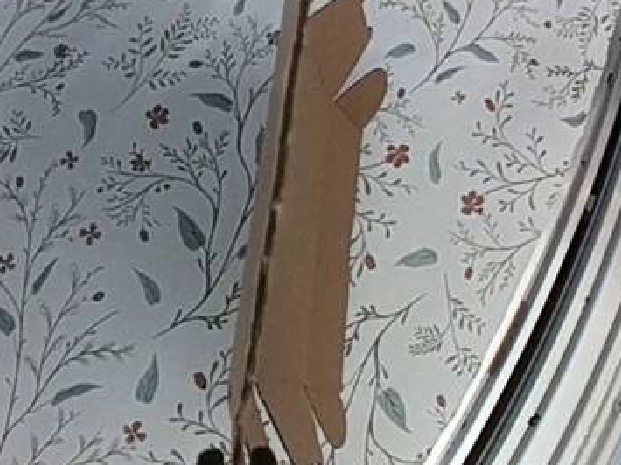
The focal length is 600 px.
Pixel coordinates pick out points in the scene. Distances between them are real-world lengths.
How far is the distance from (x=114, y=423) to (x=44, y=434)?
47 mm

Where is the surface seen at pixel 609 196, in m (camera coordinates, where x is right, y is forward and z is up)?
(0.235, 0.429, 0.023)

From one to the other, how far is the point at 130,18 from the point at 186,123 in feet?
0.321

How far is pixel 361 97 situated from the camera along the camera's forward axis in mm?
417

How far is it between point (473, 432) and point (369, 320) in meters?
0.108

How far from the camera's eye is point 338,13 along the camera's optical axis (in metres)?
0.423

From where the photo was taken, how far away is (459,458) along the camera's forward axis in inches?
14.87

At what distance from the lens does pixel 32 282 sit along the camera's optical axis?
362mm

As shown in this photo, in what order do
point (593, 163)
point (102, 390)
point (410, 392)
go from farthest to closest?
point (593, 163) > point (410, 392) > point (102, 390)

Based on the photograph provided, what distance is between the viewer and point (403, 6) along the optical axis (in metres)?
0.441

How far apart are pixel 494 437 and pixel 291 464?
14.1cm

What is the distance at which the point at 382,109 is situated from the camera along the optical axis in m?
0.418

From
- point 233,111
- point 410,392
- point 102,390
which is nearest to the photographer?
point 102,390

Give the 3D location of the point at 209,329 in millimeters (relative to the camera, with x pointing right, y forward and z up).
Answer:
(-63, 372, -62)

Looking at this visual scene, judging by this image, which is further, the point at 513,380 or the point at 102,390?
the point at 513,380

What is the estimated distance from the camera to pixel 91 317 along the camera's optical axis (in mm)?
363

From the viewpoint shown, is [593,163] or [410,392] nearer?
[410,392]

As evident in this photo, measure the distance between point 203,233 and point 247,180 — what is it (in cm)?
4.6

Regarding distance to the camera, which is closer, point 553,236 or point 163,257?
point 163,257

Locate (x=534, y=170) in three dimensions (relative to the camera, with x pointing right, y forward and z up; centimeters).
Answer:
(16.8, 42.4, 4.3)

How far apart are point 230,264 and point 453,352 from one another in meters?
0.160

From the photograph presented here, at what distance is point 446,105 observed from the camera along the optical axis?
0.426 m

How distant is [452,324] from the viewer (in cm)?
39.2
